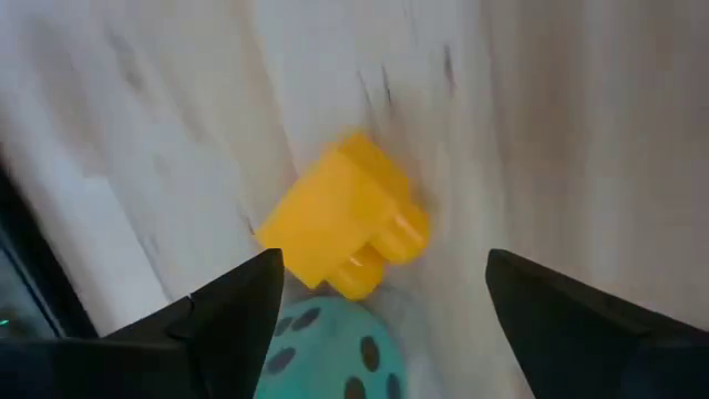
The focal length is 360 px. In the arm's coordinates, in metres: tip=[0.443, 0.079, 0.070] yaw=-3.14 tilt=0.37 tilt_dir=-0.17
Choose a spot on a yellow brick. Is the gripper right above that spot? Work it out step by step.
Yellow brick: pixel (345, 216)
Spot straight below the gripper: (419, 220)
Gap right in the image: about -0.029 m
Gap up in the image: about 0.002 m
Image right, in the arm's axes = (cos(yaw), sin(yaw)) = (cos(-3.14), sin(-3.14)) = (-1.000, -0.002)
Image up, in the arm's axes = (-sin(yaw), cos(yaw)) = (0.002, -1.000)
Move = gap right * image right + gap up * image up = -0.029 * (-1.000, -0.002) + 0.002 * (0.002, -1.000) = (0.029, -0.002) m
New position = tip + move = (0.443, 0.079) + (0.029, -0.002) = (0.472, 0.077) m
Length of the move = sqrt(0.029^2 + (-0.002)^2) = 0.029 m
Lined up (within 0.02 m)? 0.029 >= 0.02, so no
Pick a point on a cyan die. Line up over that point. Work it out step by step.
Cyan die: pixel (331, 344)
Spot straight below the gripper: (419, 220)
Gap right in the image: about -0.038 m
Gap up in the image: about -0.067 m
Image right, in the arm's axes = (cos(yaw), sin(yaw)) = (cos(-3.14), sin(-3.14)) = (-1.000, -0.002)
Image up, in the arm's axes = (-sin(yaw), cos(yaw)) = (0.002, -1.000)
Move = gap right * image right + gap up * image up = -0.038 * (-1.000, -0.002) + (-0.067) * (0.002, -1.000) = (0.038, 0.067) m
New position = tip + move = (0.443, 0.079) + (0.038, 0.067) = (0.481, 0.146) m
Length of the move = sqrt(0.038^2 + 0.067^2) = 0.077 m
Lined up before the move (within 0.02 m)? 0.077 >= 0.02, so no
